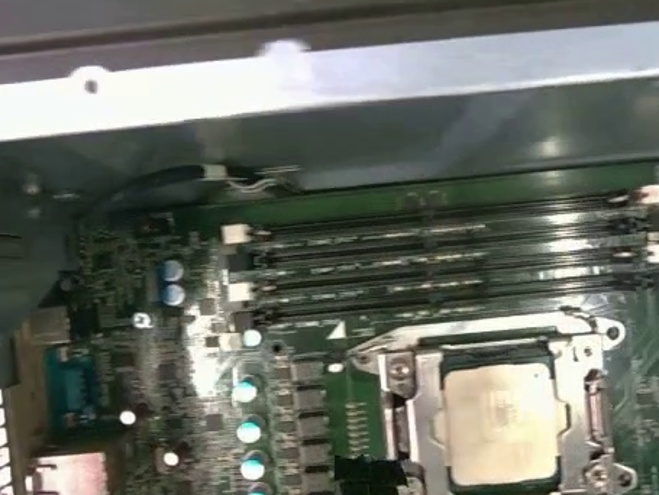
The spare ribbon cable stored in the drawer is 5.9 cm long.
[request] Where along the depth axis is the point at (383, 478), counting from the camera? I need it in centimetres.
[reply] About 13.5 centimetres.
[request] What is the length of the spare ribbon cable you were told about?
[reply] The spare ribbon cable is 5.9 cm long.
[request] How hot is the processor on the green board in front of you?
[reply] I can't tell its temperature from a photo.
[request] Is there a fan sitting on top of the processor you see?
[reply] No, the top of the processor is uncovered.
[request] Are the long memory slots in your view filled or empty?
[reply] They look empty.
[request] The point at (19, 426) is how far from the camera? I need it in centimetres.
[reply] About 18.9 centimetres.
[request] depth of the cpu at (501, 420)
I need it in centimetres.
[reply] About 20.9 centimetres.
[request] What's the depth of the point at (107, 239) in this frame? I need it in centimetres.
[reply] About 22.2 centimetres.
